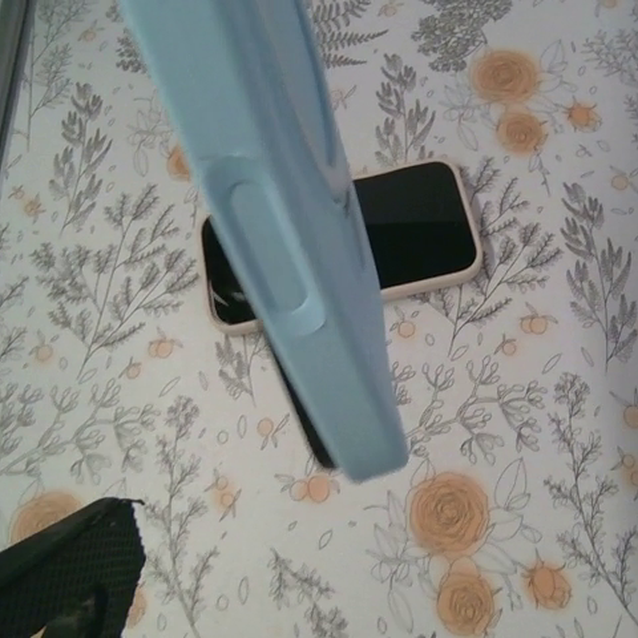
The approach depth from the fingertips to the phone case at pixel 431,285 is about 8 in.
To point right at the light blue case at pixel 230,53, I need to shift 1 in to the left and 3 in up.
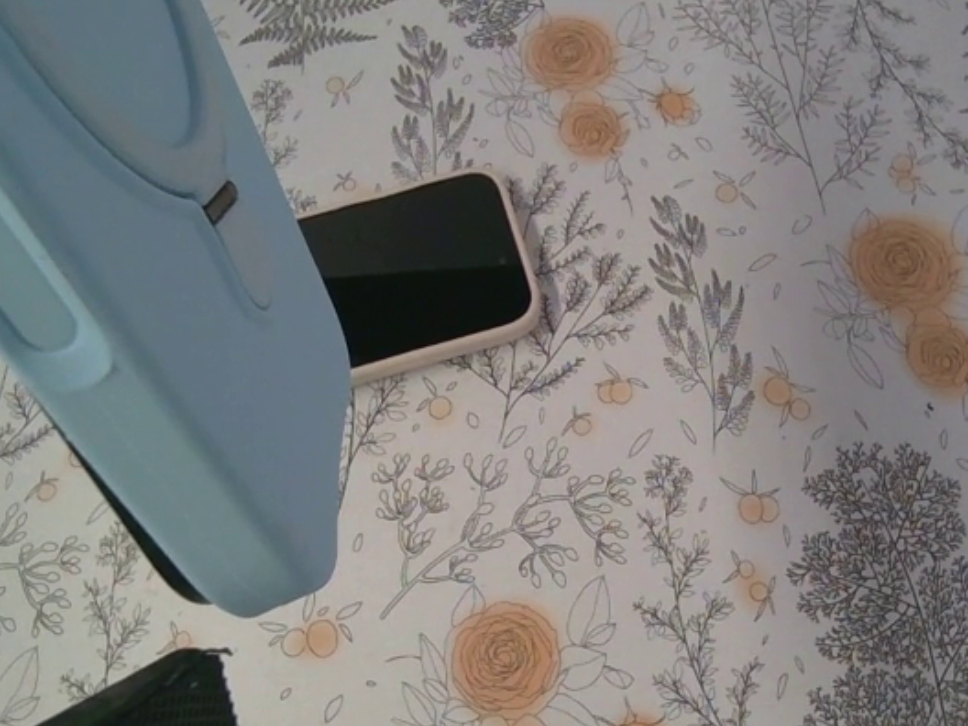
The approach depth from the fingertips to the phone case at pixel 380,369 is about 8 in.
